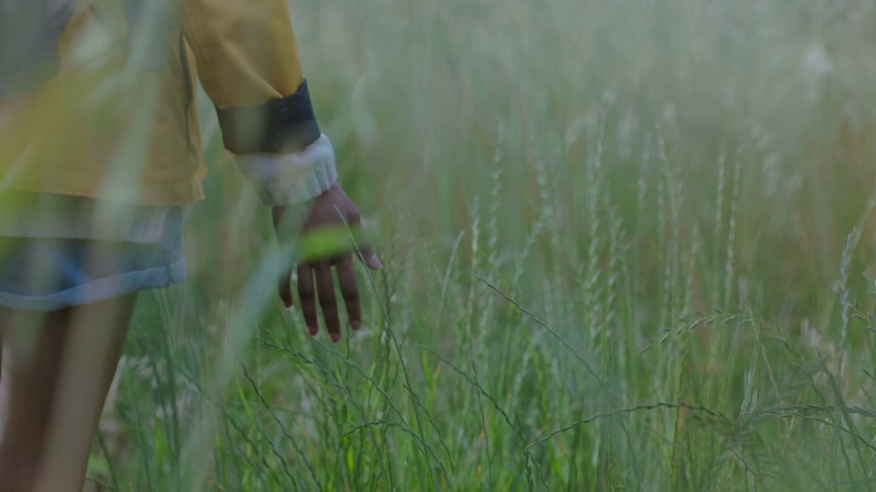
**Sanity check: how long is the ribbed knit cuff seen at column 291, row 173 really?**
0.1 meters

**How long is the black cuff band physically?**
0.1 meters

